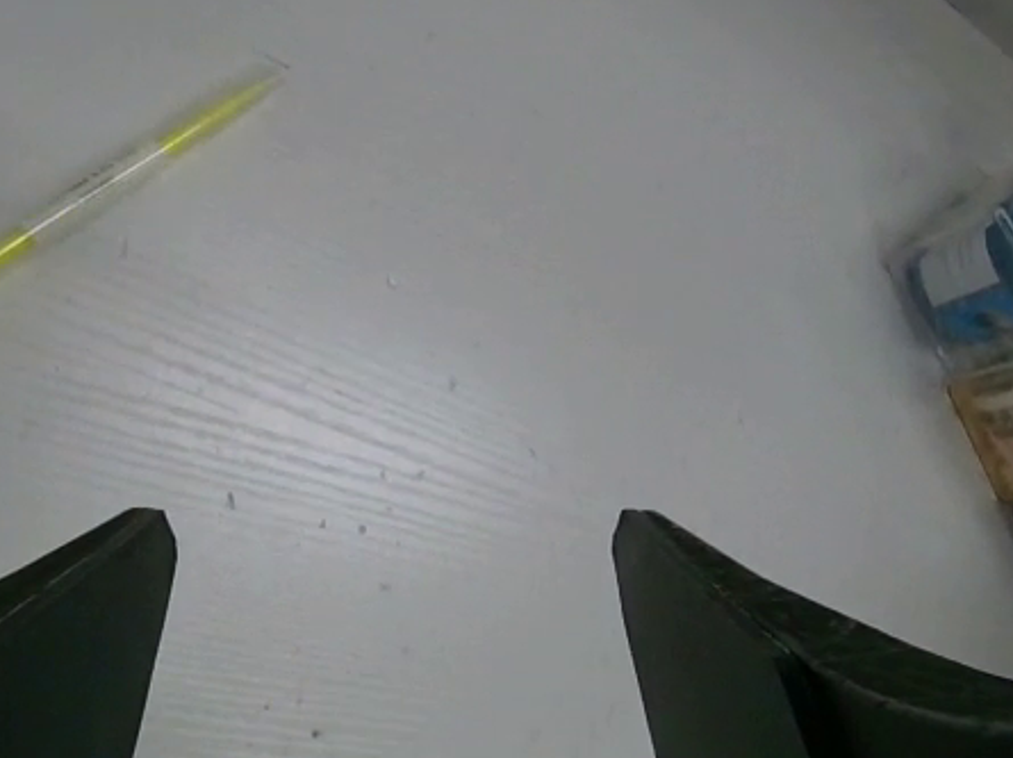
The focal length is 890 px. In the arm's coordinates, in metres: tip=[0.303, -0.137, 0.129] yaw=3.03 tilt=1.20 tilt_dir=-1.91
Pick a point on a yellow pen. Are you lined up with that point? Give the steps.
Yellow pen: pixel (67, 215)
Going straight down, the gripper lands at: (187, 581)
Error right in the image ~ -0.042 m
Error up in the image ~ 0.100 m
Image right, in the arm's axes = (cos(yaw), sin(yaw)) = (cos(3.03), sin(3.03)) = (-0.994, 0.111)
Image up, in the arm's axes = (-sin(yaw), cos(yaw)) = (-0.111, -0.994)
Move = error right * image right + error up * image up = -0.042 * (-0.994, 0.111) + 0.100 * (-0.111, -0.994) = (0.031, -0.104) m
Goal = tip + move = (0.303, -0.137) + (0.031, -0.104) = (0.334, -0.241) m
Distance to move = sqrt(0.031**2 + (-0.104)**2) = 0.109 m
Lined up (within 0.02 m)? 0.109 >= 0.02, so no
